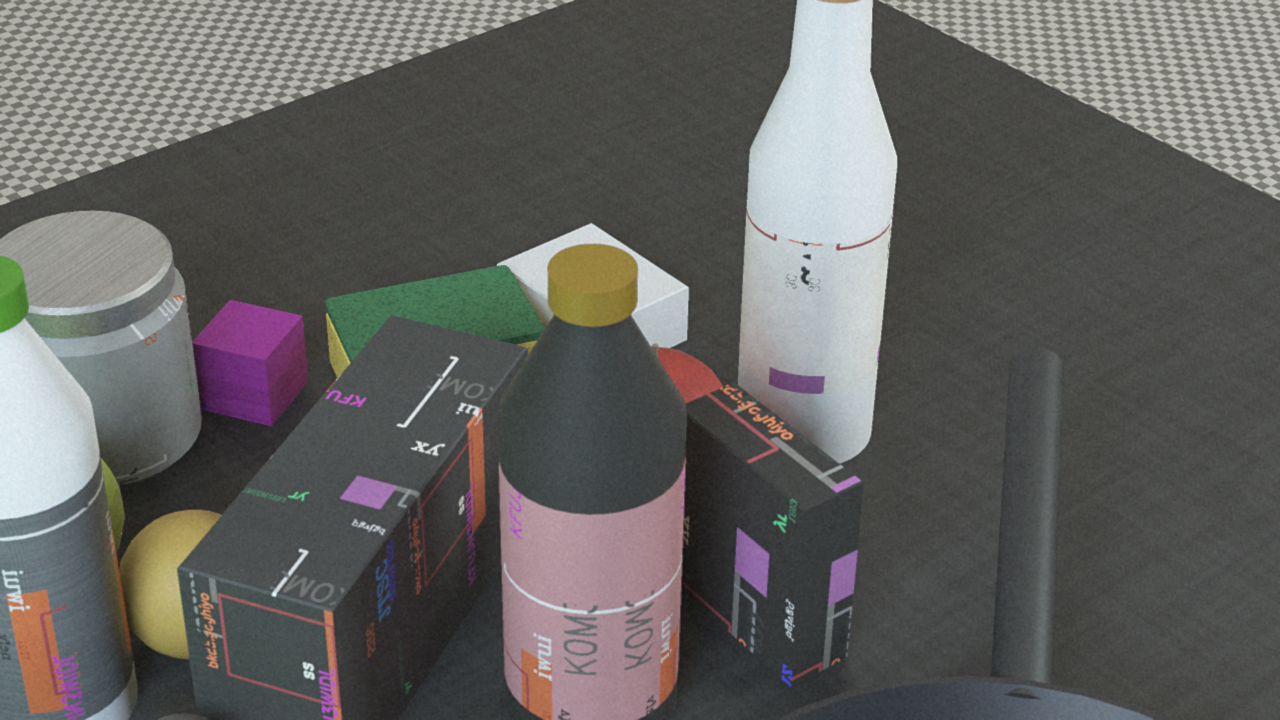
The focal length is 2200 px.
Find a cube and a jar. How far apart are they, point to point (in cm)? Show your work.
Cube: pixel (250, 362), depth ≈ 95.3 cm
Jar: pixel (115, 331), depth ≈ 89.0 cm
Difference across the image ≈ 4.5 cm
Depth difference = 95.3 - 89.0 = 6.3 cm
Total distance = sqrt(difference across the image^2 + depth difference^2) = sqrt(4.5^2 + 6.3^2) = 7.7 cm
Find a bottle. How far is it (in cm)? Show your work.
Location: (591, 505)
Edges: (499, 481), (684, 481)
Apparent span = 684 - 499 = 185 px
Physical span ≈ 6.4 cm
Distance from the camera = focal length * physical span / apparent span = 2200 * 6.4 / 185 = 76.1 cm
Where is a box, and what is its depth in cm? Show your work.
Location: (769, 533)
Edges: (769, 667), (775, 414)
Apparent span = sqrt((775 - 769)^2 + (667 - 414)^2) = 253 px
Physical span ≈ 9.9 cm
Distance from the camera = focal length * physical span / apparent span = 2200 * 9.9 / 253 = 86.1 cm
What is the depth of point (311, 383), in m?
0.996
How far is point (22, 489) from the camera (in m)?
0.735
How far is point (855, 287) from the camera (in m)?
0.901
